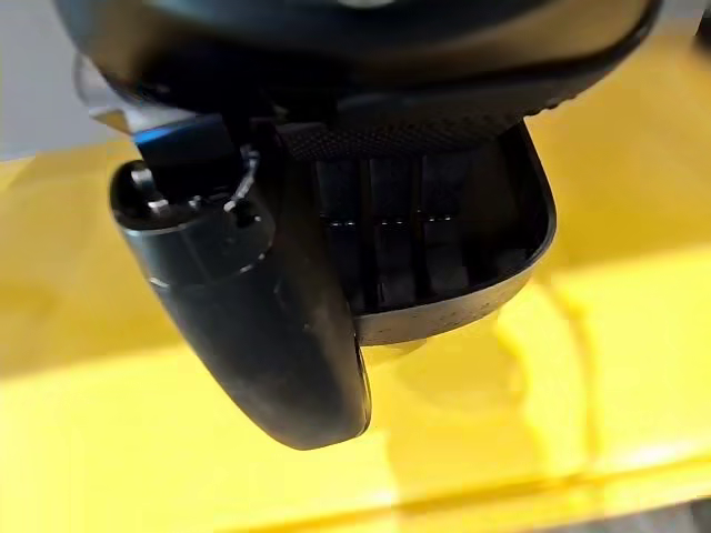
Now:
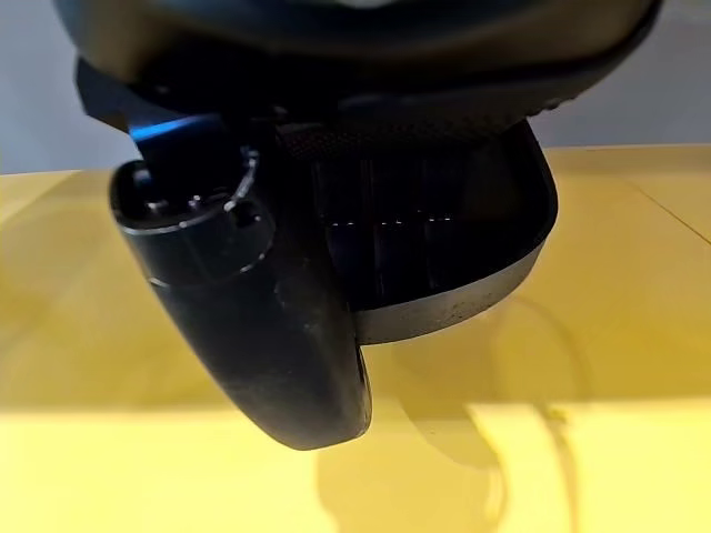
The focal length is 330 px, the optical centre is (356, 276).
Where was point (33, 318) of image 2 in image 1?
[34, 300]
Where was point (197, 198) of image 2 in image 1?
on the gripper
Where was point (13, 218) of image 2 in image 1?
out of view
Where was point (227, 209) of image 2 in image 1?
on the gripper
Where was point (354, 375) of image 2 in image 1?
on the gripper
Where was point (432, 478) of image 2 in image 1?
[398, 373]
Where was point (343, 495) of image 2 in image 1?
hidden
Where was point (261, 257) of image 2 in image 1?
on the gripper
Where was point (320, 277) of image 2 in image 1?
on the gripper
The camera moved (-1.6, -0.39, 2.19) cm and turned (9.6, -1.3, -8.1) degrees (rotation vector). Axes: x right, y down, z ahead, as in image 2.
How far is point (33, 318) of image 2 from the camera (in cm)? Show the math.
Match in image 1: (34, 300)
Lens distortion: small
With the camera's turn undone = (34, 300) rotated by (-9.6, 1.3, 8.1) degrees = (40, 310)
Parallax in y = 310 - 318 = -8 px, too small to triangulate
Depth by eye ≈ 24.3 cm
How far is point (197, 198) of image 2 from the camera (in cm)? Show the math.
Match in image 1: it moves with the camera, so can't triangulate
Depth by eye ≈ 5.3 cm
